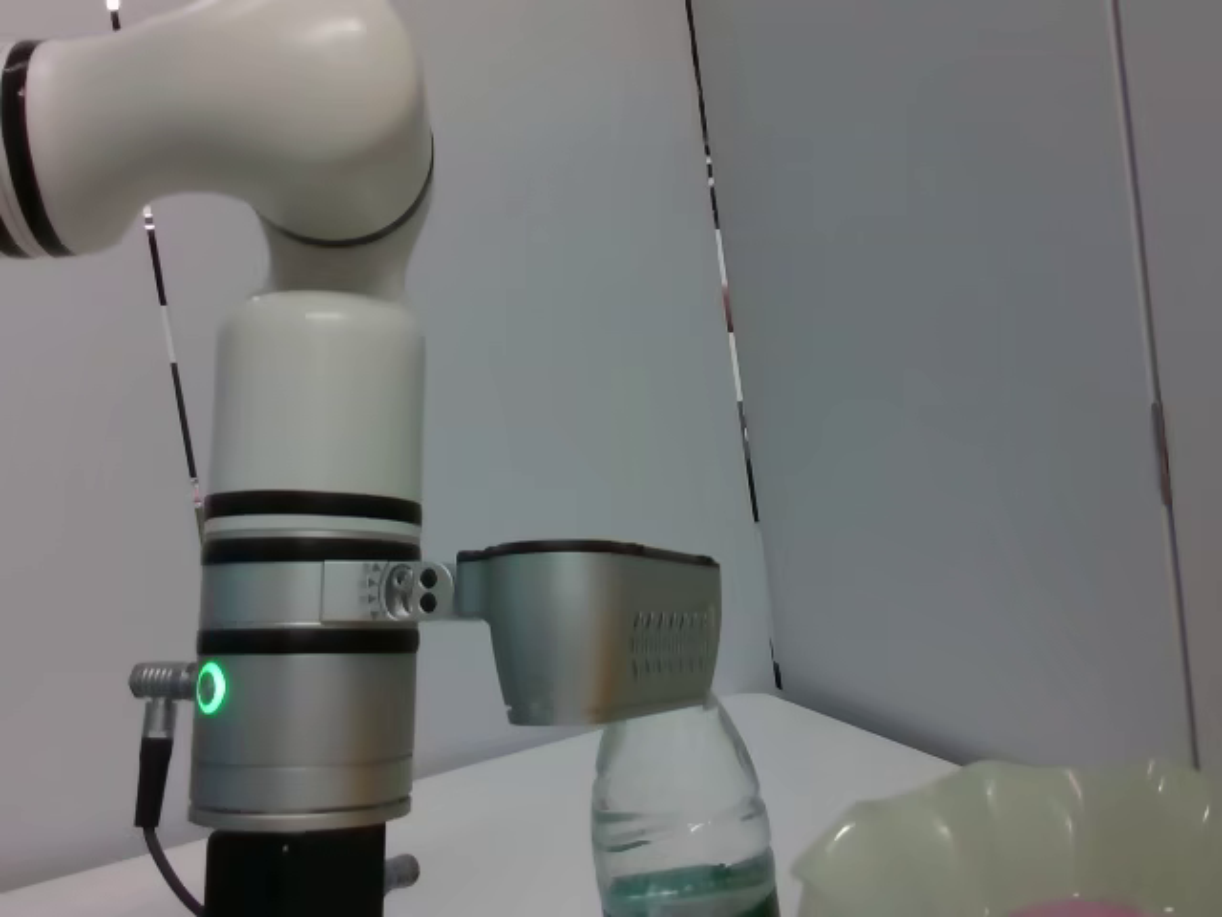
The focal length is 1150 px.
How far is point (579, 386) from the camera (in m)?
0.853
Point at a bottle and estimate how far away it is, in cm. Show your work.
Position in the image: (682, 824)
Opposite edges: (592, 821), (765, 806)
Apparent size = sqrt((765 - 592)^2 + (821 - 806)^2) = 174 px
Real size ≈ 5.7 cm
Depth = focal length * real size / apparent size = 1150 * 5.7 / 174 = 37.7 cm
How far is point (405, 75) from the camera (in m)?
0.320
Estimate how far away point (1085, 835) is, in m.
0.510
